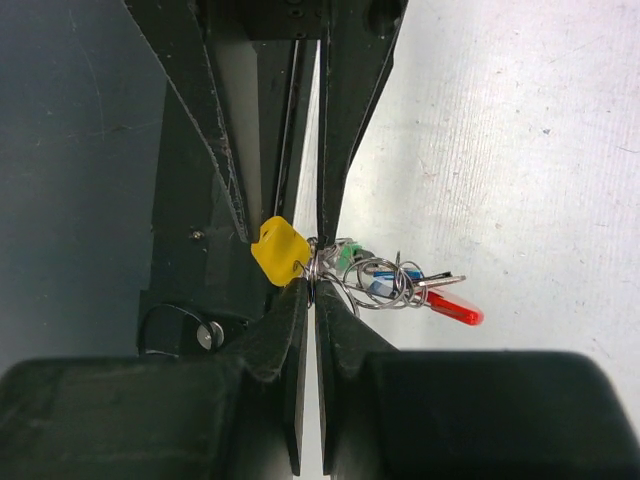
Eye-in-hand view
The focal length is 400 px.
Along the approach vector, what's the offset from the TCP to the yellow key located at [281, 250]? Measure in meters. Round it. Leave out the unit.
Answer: 0.02
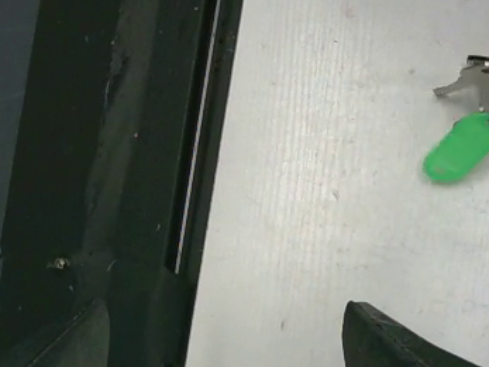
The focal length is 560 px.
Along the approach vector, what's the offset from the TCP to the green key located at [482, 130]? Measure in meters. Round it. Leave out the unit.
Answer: 0.14
